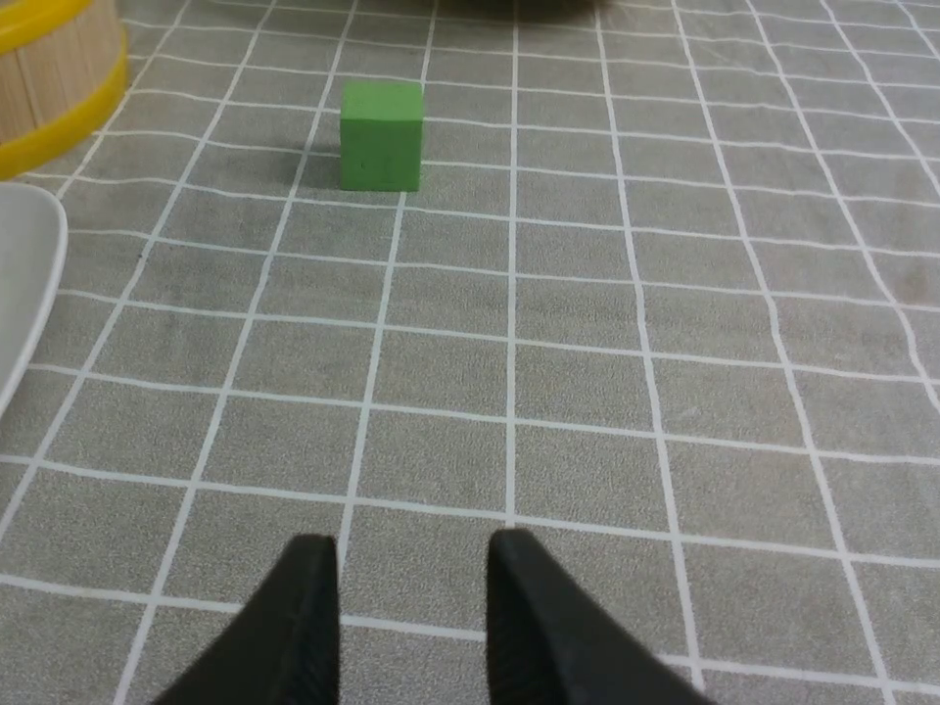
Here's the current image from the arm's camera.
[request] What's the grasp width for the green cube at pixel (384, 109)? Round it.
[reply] 3 cm
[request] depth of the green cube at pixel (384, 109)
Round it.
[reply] 35 cm
